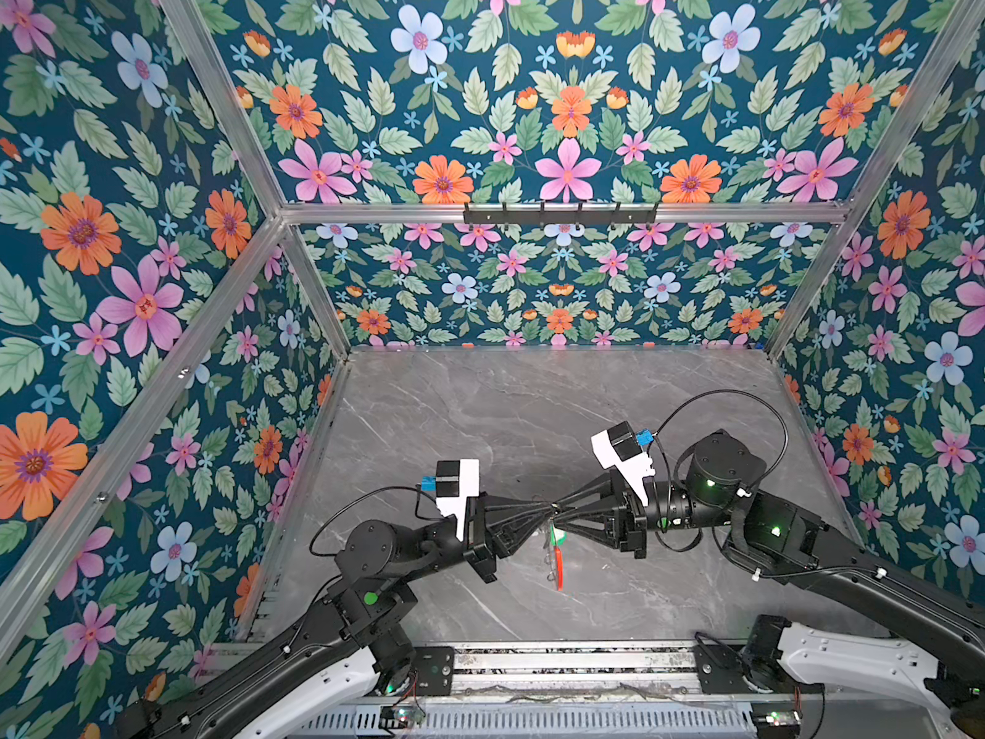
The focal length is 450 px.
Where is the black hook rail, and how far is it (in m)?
(618, 217), 0.932 m
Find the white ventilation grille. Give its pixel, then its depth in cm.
(669, 720), 71.6 cm
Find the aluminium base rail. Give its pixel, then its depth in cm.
(519, 672), 76.9 cm
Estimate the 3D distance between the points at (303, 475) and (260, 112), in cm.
73.6
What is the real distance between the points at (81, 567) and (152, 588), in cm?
13.2
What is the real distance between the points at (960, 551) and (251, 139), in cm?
142.6
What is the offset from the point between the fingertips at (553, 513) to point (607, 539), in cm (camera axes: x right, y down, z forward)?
6.1, 2.5, -1.9
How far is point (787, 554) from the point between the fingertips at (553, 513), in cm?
24.9
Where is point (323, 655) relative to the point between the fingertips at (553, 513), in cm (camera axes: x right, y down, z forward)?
-25.1, 13.7, -5.5
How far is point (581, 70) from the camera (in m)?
0.757
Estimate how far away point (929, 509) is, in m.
0.801
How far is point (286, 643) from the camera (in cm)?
48.3
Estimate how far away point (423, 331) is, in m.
1.220
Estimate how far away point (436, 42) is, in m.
0.727
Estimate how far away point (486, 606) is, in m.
0.827
